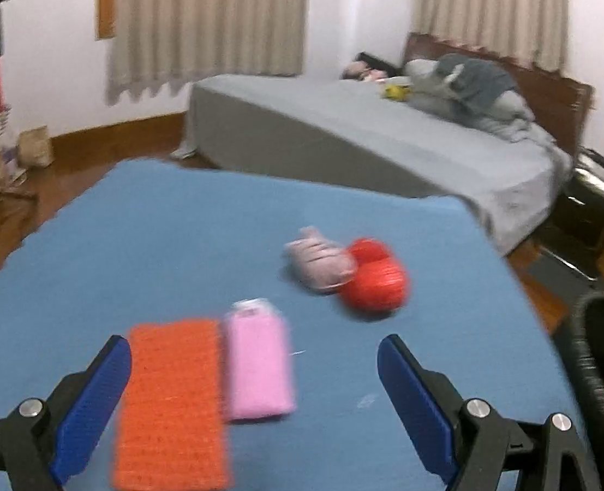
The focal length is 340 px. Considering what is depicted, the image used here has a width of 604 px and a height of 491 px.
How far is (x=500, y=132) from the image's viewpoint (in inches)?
57.68

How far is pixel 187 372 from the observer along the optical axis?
201mm

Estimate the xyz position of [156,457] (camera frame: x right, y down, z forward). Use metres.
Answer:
(-0.079, 0.123, 0.152)

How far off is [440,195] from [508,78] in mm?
1306

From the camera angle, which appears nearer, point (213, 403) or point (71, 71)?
point (213, 403)

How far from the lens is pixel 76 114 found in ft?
5.648

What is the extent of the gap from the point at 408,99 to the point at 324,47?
1.274 m

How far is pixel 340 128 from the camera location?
105.3cm

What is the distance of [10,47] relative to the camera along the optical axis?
3.800ft

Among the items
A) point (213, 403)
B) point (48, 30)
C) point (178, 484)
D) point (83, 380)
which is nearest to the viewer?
point (83, 380)

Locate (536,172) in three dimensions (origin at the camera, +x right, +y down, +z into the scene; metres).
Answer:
(1.019, -0.308, 1.162)

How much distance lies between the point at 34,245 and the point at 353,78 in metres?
3.179

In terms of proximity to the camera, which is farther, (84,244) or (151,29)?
(151,29)

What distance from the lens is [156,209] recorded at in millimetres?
386

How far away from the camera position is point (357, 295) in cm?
27.6

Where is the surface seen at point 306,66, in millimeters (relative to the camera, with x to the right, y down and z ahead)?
(87, -1593, 2702)

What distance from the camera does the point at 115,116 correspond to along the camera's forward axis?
6.283 ft

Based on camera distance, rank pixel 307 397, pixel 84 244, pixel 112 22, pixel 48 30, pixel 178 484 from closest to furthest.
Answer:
pixel 178 484
pixel 307 397
pixel 84 244
pixel 48 30
pixel 112 22

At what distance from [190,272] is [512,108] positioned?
5.996ft

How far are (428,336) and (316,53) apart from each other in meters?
3.016

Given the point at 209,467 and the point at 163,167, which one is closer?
the point at 209,467

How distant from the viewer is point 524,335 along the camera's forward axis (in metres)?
0.281

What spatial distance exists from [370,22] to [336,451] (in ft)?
11.911
